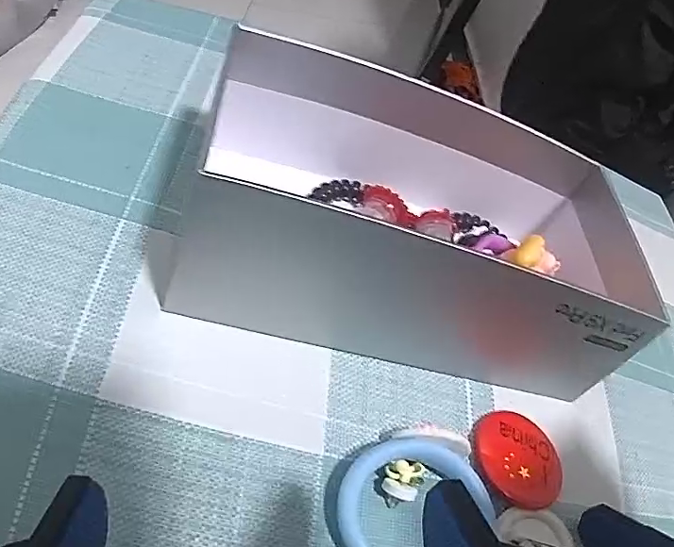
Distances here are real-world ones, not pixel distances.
As the crow flies, pixel (275, 436) to pixel (559, 504) is 117 millimetres.
Pixel (275, 436) appears at a camera distance of 177 millimetres.
The range from the camera to pixel (559, 504) is 204 millimetres.
In the real scene, pixel (181, 432) and pixel (303, 336) are separated by 56 millimetres, point to point.
The distance between the lens and pixel (303, 336) is 201 millimetres.
A straight line from pixel (581, 22) to pixel (558, 35) would be 47 millimetres long.
Relative to the camera, pixel (581, 22) sits at a depth of 560 millimetres.
The distance from the camera to pixel (558, 35) is 605 millimetres.
